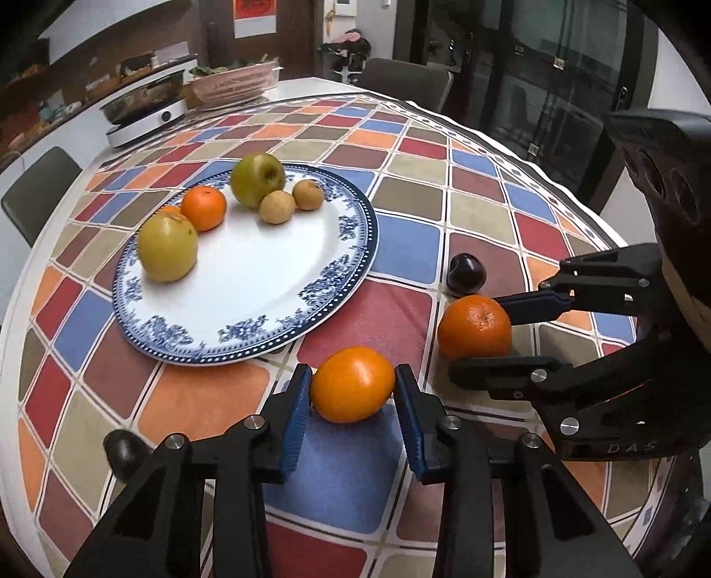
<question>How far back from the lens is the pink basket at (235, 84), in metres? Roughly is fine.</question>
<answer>0.46m.</answer>
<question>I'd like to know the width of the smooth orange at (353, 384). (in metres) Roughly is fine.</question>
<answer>0.04m.</answer>
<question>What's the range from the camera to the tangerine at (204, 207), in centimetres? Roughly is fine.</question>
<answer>19cm.</answer>
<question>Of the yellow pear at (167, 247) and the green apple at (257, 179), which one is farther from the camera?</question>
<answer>The green apple.</answer>
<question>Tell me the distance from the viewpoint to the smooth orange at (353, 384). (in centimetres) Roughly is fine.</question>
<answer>10cm.</answer>
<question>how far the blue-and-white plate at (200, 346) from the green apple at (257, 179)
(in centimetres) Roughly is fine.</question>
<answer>14cm.</answer>
